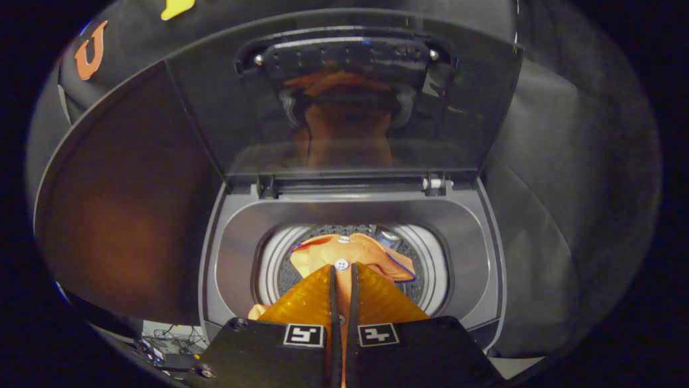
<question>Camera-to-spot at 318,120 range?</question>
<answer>203 millimeters</answer>
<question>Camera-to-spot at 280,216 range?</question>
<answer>296 millimeters</answer>
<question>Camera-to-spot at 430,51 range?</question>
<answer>134 millimeters</answer>
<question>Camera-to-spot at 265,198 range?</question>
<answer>279 millimeters</answer>
